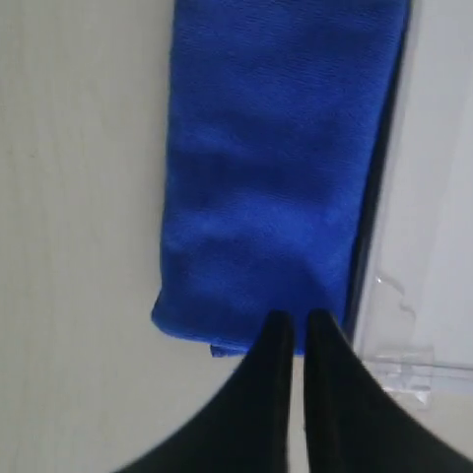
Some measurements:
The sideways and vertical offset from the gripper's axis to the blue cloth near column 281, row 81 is 0.7 centimeters to the left and 5.6 centimeters up.
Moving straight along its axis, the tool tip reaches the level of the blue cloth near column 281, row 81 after 8.3 centimeters.
